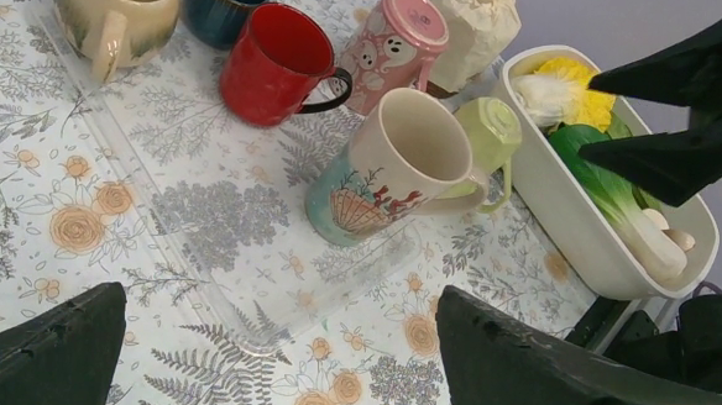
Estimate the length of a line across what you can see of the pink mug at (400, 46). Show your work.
True span ≈ 13.7 cm
Endpoints: (355, 110), (431, 4)
Span in pixels = √((431 - 355)² + (110 - 4)²) = 130 px
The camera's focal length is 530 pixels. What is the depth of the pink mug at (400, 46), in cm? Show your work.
Distance = focal length × true span / span in pixels = 530 × 13.7 / 130 = 55.9 cm
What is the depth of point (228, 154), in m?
0.504
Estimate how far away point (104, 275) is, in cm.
39.9
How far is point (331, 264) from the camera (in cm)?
50.1
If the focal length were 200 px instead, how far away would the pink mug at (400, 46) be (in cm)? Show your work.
Distance = focal length × true span / span in pixels = 200 × 13.7 / 130 = 21.1 cm
